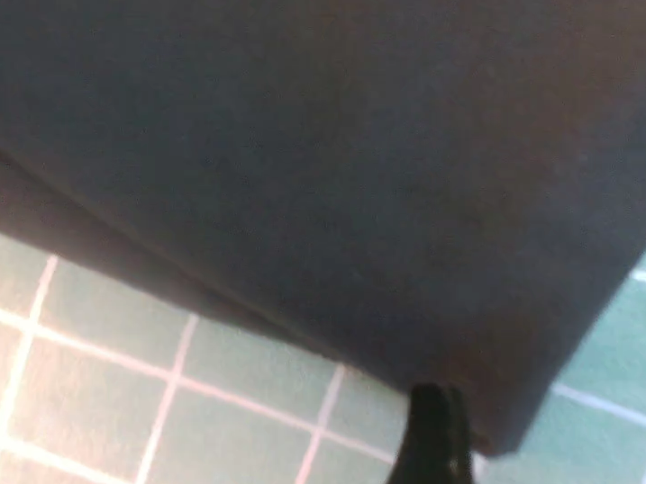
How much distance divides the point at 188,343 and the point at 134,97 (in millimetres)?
78

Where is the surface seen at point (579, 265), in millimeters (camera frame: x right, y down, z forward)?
(75, 7, 235)

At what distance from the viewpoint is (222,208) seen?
24.9cm

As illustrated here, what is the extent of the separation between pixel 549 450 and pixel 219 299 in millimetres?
112

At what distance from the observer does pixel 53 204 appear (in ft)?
0.85

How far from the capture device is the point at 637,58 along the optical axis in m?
0.23

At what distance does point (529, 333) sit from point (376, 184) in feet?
0.21

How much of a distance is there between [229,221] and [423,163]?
61mm

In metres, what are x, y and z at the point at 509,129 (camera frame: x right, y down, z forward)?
(0.054, -0.033, 0.234)

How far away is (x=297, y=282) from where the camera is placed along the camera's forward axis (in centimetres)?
24.8

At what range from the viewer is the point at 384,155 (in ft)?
0.79

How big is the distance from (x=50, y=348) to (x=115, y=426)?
0.03m

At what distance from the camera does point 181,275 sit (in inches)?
10.09

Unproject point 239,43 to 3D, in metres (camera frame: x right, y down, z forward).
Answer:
(-0.025, -0.059, 0.243)

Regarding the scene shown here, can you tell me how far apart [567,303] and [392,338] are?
5.3cm

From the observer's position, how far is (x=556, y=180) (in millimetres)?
233

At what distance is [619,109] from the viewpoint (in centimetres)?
22.8

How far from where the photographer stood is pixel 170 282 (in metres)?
0.26
